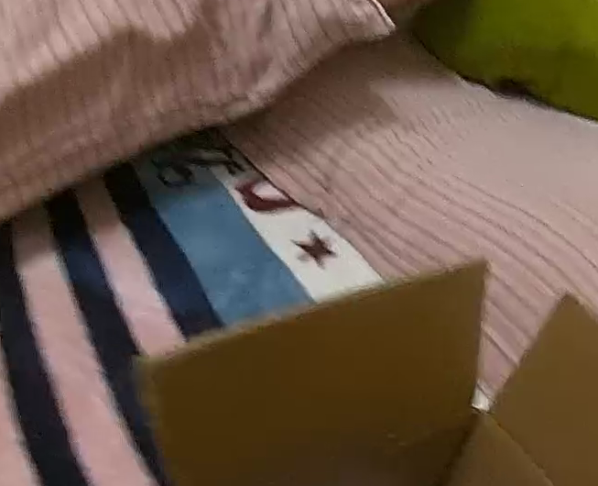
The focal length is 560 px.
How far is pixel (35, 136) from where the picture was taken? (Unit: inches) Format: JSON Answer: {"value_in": 15.6}
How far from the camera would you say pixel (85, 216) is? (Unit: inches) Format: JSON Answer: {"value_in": 18.8}
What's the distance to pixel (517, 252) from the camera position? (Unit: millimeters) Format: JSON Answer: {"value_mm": 367}
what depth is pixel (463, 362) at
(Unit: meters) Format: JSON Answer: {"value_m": 0.209}
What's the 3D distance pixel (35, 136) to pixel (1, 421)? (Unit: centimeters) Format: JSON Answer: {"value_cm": 20.6}
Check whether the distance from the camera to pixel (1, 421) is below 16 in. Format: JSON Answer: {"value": true}
